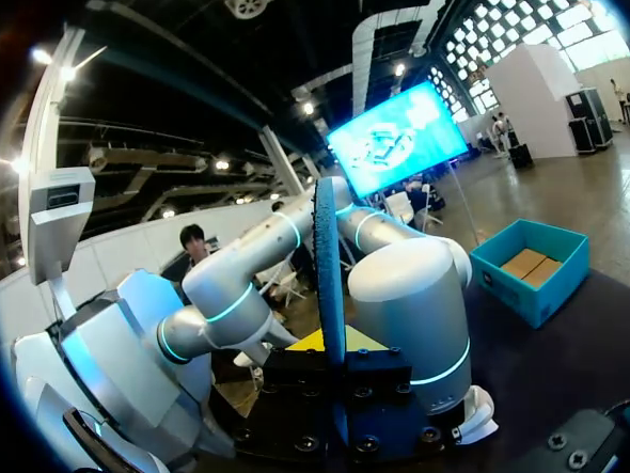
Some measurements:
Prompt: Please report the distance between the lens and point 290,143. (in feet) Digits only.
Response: 20.2

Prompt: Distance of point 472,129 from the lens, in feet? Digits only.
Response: 17.9

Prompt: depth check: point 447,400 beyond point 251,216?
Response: Nope.

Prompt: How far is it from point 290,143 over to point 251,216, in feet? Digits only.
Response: 7.9

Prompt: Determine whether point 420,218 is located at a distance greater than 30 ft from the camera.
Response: Nope.

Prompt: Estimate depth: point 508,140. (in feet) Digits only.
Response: 13.7

